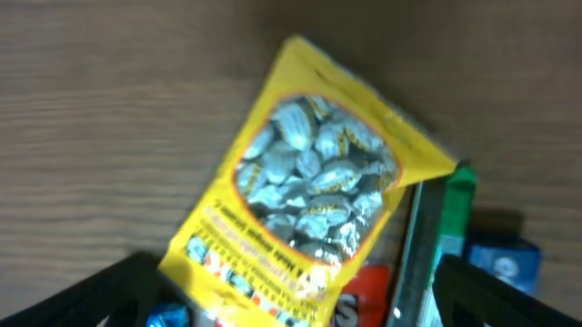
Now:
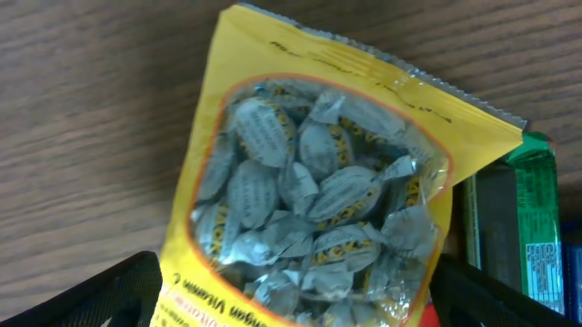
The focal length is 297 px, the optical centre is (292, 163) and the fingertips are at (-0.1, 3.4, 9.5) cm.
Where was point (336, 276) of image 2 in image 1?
[318, 224]
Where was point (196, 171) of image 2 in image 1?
[246, 139]
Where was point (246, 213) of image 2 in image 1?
[273, 173]
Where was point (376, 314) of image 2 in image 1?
[336, 253]
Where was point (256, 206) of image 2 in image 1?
[281, 170]
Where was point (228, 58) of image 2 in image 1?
[286, 74]
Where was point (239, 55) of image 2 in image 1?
[293, 74]
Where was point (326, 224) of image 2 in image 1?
[320, 191]
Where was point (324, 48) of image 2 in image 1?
[347, 83]
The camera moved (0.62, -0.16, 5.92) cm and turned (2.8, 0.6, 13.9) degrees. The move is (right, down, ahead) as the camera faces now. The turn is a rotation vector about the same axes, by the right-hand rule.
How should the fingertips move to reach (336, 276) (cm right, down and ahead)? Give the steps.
In image 1: (318, 224)
Lens distortion: small
Corrected for the turn = (318, 224) rotated by (-2.8, -0.6, -13.9) degrees = (331, 231)
Disparity in y = 231 - 276 = -45 px
Pixels from centre = 231 - 163 = 68 px
Depth = (focal length * move down - pixels from centre * move ahead) / disparity = (297 * (-0.16) - 68 * 5.92) / (-45) = (-47.52 - 402.56) / (-45) = -450.08 / (-45) = 10.0 cm
Right of the camera = (x - centre x) * depth / focal length = (336 - 292) * 10.0 / 297 = 1.5 cm
Down from the camera = (y - centre y) * depth / focal length = (276 - 163) * 10.0 / 297 = 3.8 cm
Offset = (right, down, depth) - fingertips = (1.5, 3.8, 10.0) - (-0.1, 3.4, 9.5) = (1.6, 0.4, 0.5) cm
Between the fingers? yes
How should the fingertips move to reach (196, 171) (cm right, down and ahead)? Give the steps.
In image 1: (246, 139)
Lens distortion: small
Corrected for the turn = (246, 139) rotated by (-2.8, -0.6, -13.9) degrees = (240, 166)
Disparity in x = 240 - 196 = 44 px
Pixels from centre = 240 - 292 = -52 px
Depth = (focal length * move right - pixels from centre * move ahead) / disparity = (297 * 0.62 - (-52) * 5.92) / 44 = (184.14 - (-307.84)) / 44 = 491.98 / 44 = 11.2 cm
Right of the camera = (x - centre x) * depth / focal length = (196 - 292) * 11.2 / 297 = -3.6 cm
Down from the camera = (y - centre y) * depth / focal length = (171 - 163) * 11.2 / 297 = 0.3 cm
Offset = (right, down, depth) - fingertips = (-3.6, 0.3, 11.2) - (-0.1, 3.4, 9.5) = (-3.5, -3.1, 1.7) cm
Between the fingers? no
